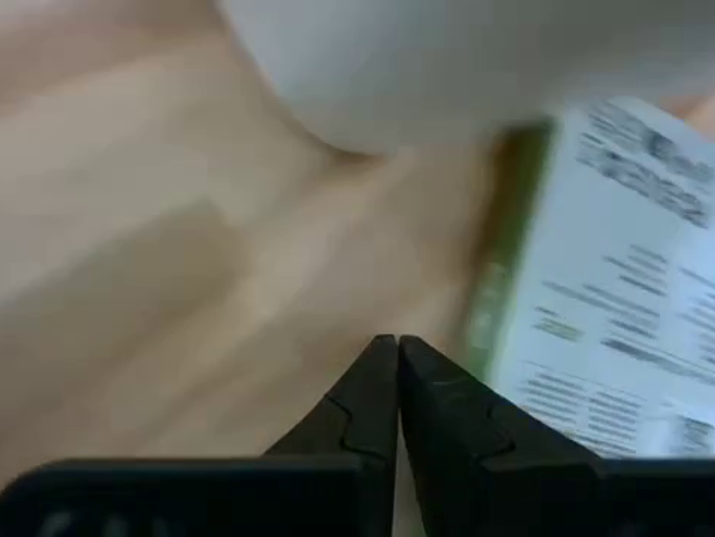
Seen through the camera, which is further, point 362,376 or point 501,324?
point 501,324

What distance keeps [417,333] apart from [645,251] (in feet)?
0.202

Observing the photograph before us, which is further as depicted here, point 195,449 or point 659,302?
point 659,302

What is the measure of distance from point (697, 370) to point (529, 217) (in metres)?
0.063

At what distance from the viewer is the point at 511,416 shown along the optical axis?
6.8 cm

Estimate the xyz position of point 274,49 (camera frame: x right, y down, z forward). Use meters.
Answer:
(-0.015, -0.040, 0.088)

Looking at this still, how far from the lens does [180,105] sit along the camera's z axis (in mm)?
87

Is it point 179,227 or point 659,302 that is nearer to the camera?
point 179,227

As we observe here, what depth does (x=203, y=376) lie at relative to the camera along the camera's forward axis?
90 millimetres

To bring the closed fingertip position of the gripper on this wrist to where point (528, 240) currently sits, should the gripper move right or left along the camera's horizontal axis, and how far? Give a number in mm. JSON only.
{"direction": "right", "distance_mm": 28}

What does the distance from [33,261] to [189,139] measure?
0.034 m

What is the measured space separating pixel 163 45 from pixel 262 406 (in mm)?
69

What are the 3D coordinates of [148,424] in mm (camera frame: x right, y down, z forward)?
(-38, 28, 87)

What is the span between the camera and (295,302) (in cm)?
9.5

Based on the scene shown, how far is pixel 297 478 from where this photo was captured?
3.4 centimetres

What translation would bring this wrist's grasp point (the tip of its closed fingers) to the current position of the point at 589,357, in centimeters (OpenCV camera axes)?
(4.4, 0.0, 0.1)

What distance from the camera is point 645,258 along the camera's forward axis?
0.117 metres

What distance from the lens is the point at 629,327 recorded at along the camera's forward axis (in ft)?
0.375

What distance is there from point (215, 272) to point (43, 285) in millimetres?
28

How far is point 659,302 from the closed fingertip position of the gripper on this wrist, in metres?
0.066

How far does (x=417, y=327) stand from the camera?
104 mm

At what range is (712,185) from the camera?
12.7 cm

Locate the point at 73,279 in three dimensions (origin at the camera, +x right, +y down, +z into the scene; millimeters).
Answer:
(-49, 2, 82)

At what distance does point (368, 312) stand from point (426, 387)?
25mm
